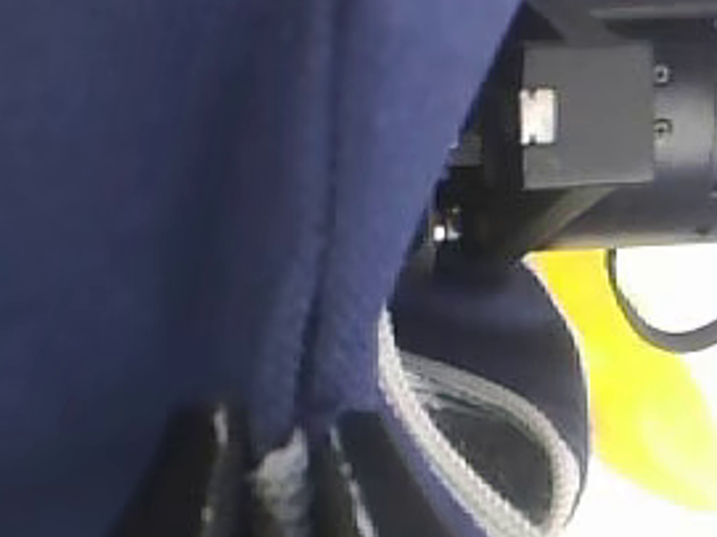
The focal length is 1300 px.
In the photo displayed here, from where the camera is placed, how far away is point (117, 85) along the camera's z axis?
0.119m

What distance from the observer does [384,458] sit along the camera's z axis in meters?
0.107

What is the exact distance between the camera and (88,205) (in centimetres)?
12.2

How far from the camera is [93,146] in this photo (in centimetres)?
12.1

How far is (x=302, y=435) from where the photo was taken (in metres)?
0.111

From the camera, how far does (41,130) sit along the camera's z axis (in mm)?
120

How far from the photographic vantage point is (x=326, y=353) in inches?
4.43

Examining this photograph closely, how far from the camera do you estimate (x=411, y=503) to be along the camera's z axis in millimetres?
100

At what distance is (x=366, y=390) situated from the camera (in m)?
0.113
